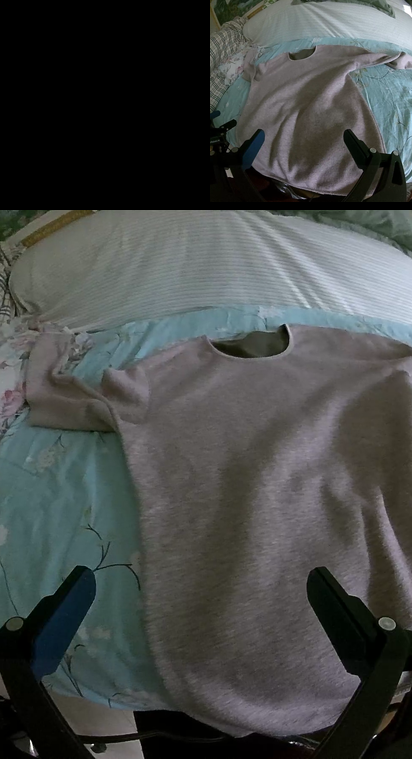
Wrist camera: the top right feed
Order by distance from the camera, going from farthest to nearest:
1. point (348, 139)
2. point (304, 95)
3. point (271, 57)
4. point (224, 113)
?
point (271, 57), point (224, 113), point (304, 95), point (348, 139)

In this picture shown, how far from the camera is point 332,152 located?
15.1cm

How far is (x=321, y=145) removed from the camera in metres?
0.167

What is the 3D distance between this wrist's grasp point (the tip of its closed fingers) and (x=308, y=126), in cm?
7.4

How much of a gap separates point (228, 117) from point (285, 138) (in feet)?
1.114

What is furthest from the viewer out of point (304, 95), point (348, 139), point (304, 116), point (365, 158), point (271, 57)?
point (271, 57)

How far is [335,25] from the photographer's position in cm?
40.7

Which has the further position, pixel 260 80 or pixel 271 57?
pixel 271 57

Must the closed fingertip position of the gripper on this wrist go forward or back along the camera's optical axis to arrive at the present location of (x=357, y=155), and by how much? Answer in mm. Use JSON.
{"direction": "back", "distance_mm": 56}

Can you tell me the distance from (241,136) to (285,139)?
6.53 inches

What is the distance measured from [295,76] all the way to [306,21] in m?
0.403

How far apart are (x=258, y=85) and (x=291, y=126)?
0.239m

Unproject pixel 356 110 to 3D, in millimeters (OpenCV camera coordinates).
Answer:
(104, 21, 198)

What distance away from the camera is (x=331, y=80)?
0.276 m

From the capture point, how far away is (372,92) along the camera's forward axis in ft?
0.775

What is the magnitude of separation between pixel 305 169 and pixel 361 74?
322 millimetres

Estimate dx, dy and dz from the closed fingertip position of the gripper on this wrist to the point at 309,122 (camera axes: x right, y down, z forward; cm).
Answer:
(0.7, 0.8, 7.8)

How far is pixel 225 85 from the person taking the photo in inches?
18.45

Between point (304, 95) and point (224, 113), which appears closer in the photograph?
point (304, 95)

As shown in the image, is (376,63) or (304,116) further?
(376,63)

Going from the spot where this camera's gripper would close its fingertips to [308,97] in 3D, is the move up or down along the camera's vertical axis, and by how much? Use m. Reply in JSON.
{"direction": "up", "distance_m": 0.048}

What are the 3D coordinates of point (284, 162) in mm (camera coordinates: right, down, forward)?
(-51, 121, 154)

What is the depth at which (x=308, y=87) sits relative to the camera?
11.33 inches

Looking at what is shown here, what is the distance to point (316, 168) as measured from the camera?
13.5cm

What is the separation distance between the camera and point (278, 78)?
326mm

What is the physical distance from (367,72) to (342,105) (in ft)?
0.588

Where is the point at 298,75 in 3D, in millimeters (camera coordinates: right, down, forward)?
(-42, -91, 326)
